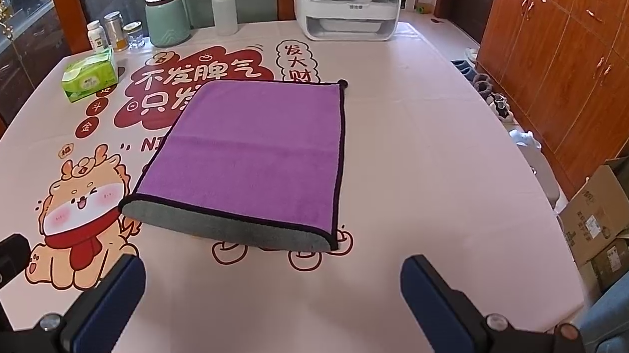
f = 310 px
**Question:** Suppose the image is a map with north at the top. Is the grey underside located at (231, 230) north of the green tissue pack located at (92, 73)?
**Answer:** no

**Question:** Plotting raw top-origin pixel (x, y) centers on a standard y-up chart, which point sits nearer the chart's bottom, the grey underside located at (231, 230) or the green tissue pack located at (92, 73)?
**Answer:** the green tissue pack

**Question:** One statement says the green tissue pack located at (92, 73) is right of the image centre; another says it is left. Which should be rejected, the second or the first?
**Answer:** the first

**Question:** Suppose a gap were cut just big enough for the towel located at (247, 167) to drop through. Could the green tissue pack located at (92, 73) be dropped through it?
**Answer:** yes

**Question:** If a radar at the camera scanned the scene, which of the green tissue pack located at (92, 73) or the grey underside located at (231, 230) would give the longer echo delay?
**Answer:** the green tissue pack

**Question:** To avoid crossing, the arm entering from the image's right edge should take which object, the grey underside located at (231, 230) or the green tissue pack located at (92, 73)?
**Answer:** the grey underside

